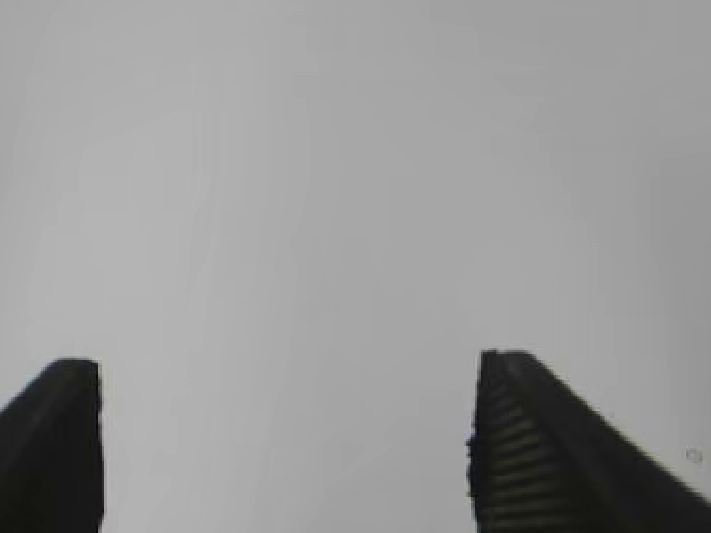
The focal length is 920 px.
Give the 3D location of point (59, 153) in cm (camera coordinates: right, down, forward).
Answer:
(-14.2, -5.4, 43.6)

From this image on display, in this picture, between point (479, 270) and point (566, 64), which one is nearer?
point (479, 270)

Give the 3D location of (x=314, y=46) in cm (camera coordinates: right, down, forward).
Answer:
(-2.2, -11.7, 48.5)

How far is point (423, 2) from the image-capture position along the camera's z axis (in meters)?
0.509

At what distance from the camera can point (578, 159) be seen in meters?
0.465

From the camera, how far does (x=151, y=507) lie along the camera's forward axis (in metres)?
0.361

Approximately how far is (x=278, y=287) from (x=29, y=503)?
323 mm

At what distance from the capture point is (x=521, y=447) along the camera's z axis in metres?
0.102

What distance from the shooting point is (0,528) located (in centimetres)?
8.2

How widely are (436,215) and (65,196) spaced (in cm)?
17.5

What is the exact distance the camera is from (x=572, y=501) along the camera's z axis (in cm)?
8.9

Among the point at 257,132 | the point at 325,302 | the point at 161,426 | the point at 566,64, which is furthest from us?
the point at 566,64

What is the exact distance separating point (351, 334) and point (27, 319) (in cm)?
14.0

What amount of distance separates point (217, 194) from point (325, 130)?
6.5cm

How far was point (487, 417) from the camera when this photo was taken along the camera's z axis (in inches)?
4.53

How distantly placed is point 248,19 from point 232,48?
0.071 feet

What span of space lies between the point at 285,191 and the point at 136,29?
0.418ft

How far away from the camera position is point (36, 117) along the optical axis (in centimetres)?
44.4

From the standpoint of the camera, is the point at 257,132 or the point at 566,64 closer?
the point at 257,132

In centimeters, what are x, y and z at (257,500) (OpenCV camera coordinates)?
(-3.9, 9.2, 36.7)

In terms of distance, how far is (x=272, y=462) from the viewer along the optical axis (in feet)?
1.230

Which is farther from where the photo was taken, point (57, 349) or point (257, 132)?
point (257, 132)

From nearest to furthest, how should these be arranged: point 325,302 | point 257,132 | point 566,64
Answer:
point 325,302
point 257,132
point 566,64
